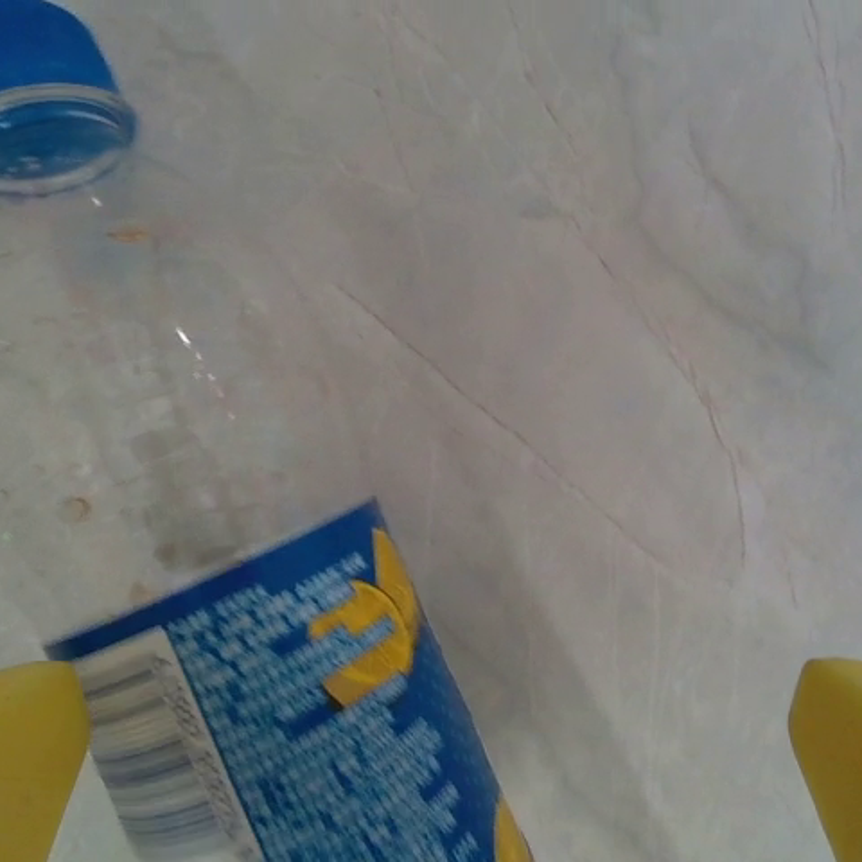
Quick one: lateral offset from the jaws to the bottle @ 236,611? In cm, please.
Left by 2.7cm

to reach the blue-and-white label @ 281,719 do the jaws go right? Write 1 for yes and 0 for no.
0

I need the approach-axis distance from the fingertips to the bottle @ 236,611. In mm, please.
6mm

